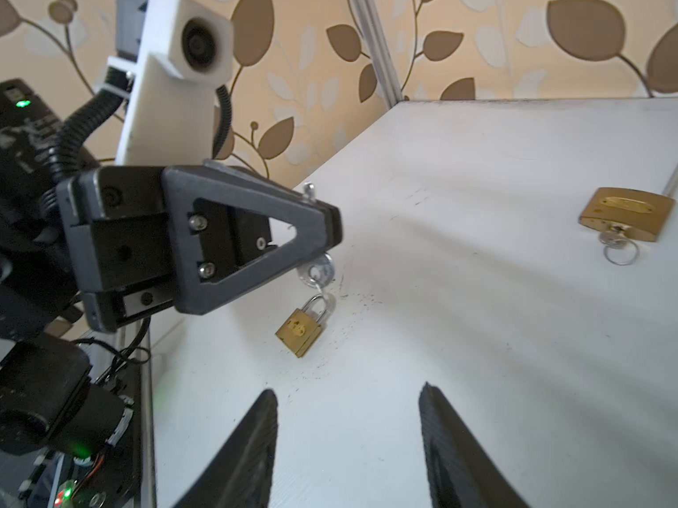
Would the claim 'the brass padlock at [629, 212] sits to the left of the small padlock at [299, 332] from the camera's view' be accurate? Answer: No
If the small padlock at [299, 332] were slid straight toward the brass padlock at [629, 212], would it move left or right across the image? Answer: Right
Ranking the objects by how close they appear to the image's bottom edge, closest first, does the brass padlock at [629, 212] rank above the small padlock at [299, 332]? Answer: No
